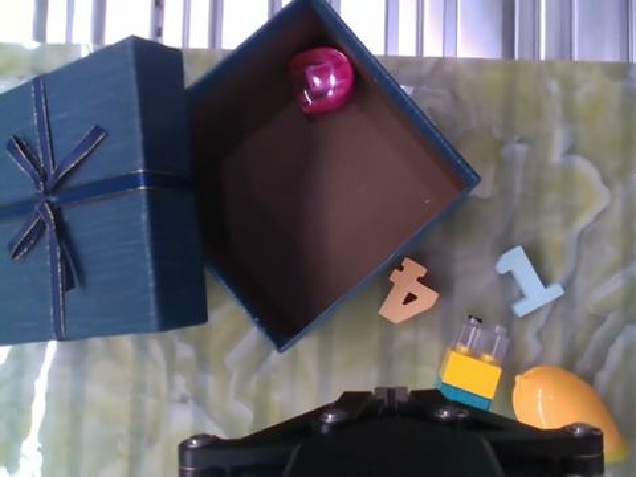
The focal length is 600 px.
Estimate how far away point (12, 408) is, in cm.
38.6
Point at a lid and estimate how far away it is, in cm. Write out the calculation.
Location: (72, 210)
Endpoints: (73, 62), (99, 335)
Span in the image = √((99 − 73)² + (335 − 62)²) = 274 px
Real span ≈ 14.7 cm
Distance from the camera = focal length × real span ÷ span in the image = 600 × 14.7 ÷ 274 = 32.2 cm
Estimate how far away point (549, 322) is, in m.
0.389
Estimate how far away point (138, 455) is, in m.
0.384
